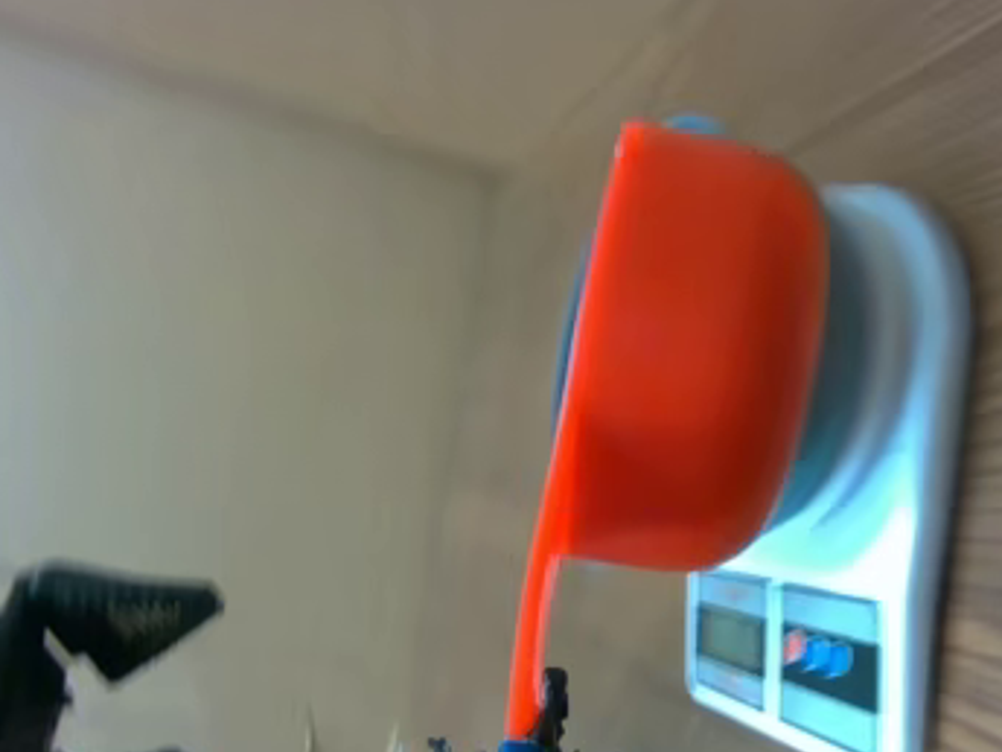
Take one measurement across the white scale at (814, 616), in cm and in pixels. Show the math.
Physical span ≈ 21.2 cm
Edge pixels: (795, 747), (866, 189)
Span in the image = √((866 - 795)² + (747 - 189)²) = 562 px
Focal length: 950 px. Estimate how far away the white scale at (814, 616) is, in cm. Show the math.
Depth = focal length · physical span / span in the image = 950 · 21.2 / 562 = 35.8 cm
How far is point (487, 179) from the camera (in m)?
1.12
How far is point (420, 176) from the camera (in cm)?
110.1
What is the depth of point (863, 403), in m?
0.31
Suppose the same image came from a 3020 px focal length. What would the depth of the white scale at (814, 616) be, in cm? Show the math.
Depth = focal length · physical span / span in the image = 3020 · 21.2 / 562 = 113.9 cm
